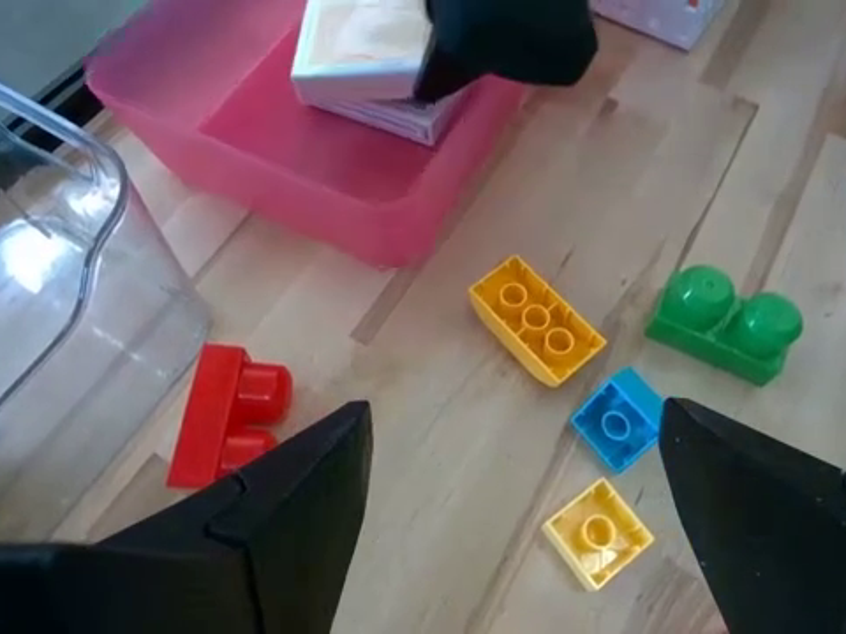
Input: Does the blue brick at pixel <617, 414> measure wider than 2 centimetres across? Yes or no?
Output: yes
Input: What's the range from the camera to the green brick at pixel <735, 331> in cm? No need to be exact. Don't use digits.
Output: twenty-six centimetres
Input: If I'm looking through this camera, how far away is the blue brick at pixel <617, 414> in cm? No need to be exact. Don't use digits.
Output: twenty-five centimetres
